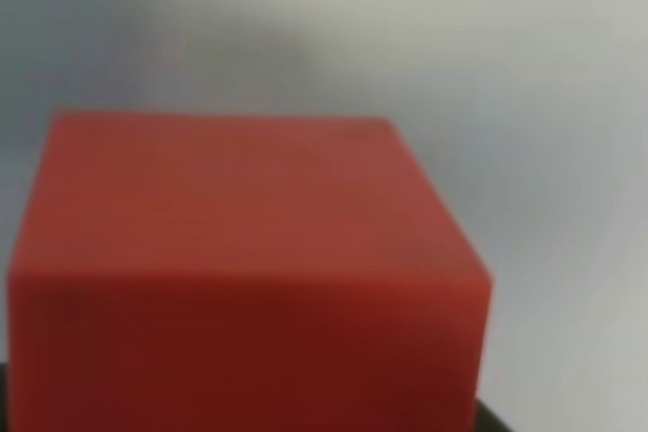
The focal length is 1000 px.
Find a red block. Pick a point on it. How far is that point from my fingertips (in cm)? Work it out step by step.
Where the fingertips would meet: at (222, 403), depth ≈ 12.4 cm
Red block: at (250, 296), depth ≈ 8.0 cm
Ahead = object depth - fingertip depth = 8.0 - 12.4 = -4.4 cm
Right of the fingertips ≈ 0.1 cm
Down from the fingertips ≈ -1.9 cm
Total distance = sqrt(ahead^2 + right^2 + down^2) = sqrt((-4.4)^2 + 0.1^2 + (-1.9)^2) = 4.8 cm
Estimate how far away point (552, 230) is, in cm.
15.8
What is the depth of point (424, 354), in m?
0.082
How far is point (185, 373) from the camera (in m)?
0.081
